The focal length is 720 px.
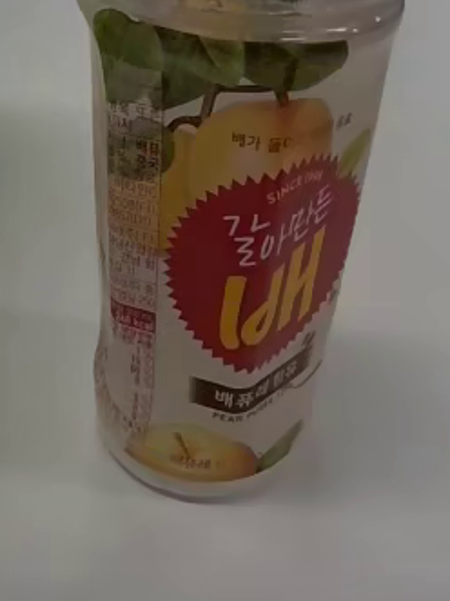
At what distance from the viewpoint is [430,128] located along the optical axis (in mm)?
385

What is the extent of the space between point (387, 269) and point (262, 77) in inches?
7.17

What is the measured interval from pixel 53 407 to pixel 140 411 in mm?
49

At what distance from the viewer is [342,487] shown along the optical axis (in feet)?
0.72

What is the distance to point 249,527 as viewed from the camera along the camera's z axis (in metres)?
0.21

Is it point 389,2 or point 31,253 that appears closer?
point 389,2

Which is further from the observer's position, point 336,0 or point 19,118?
point 19,118

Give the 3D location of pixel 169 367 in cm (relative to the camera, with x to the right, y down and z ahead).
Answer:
(-1.4, 1.6, 18.0)

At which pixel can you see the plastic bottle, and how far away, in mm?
[240,68], 122 mm

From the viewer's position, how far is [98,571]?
0.634 ft

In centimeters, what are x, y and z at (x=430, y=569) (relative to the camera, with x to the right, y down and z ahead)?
(5.5, 7.1, 20.1)

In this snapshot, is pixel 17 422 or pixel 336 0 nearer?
pixel 336 0

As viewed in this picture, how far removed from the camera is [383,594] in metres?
0.20

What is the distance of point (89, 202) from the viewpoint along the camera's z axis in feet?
1.03

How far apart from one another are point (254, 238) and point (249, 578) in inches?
3.82

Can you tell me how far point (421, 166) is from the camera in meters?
0.35

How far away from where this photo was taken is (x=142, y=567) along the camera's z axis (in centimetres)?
19.5

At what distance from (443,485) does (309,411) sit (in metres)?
0.04
